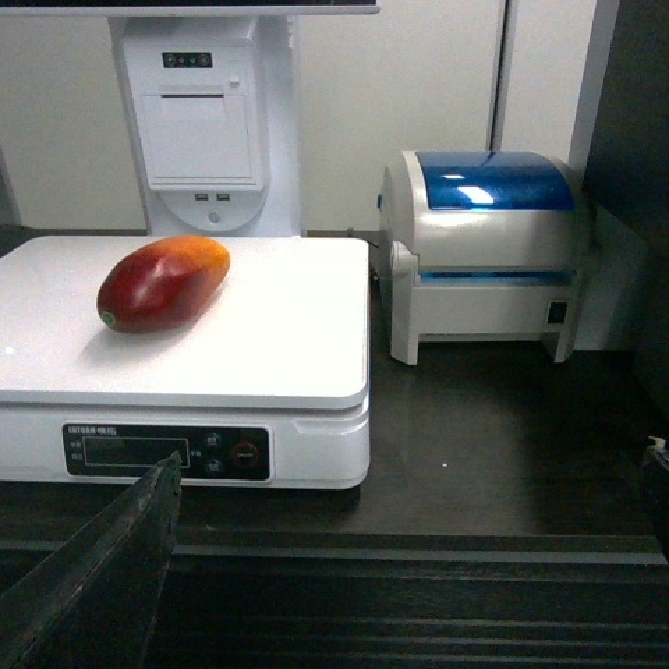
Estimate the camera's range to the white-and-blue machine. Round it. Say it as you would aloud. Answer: forty-eight centimetres
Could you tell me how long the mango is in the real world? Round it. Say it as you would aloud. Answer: ten centimetres
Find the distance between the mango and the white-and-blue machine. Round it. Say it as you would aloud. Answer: twenty-six centimetres
